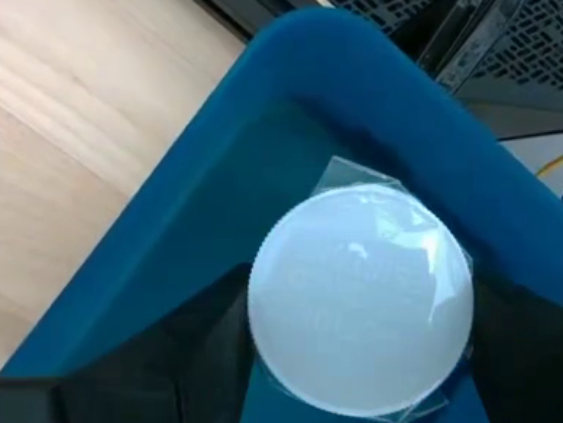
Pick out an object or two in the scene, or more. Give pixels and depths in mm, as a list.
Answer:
- white cap (275,357): 92 mm

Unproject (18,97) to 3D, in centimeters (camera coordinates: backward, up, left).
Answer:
(-14.4, 3.4, 7.9)

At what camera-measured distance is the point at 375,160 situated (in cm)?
14.4

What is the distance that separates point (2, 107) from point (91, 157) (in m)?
0.03

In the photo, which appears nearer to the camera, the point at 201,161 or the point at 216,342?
the point at 216,342

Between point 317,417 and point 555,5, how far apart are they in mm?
513

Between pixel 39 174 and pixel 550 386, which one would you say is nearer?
pixel 550 386

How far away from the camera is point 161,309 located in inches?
6.06

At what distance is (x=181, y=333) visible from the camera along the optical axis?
0.07 m

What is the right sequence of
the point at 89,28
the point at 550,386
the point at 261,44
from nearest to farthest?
1. the point at 550,386
2. the point at 261,44
3. the point at 89,28

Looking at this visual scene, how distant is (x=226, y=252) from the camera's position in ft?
0.51

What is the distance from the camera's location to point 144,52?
0.15m

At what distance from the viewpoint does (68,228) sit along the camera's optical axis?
0.15 metres

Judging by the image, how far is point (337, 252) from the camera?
3.61 inches

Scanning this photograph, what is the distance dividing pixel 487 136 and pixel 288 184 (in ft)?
0.23

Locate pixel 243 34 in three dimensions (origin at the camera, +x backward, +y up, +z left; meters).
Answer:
(-0.151, 0.057, 0.012)

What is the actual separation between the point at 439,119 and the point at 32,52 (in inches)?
4.76

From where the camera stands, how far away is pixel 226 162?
15.4cm
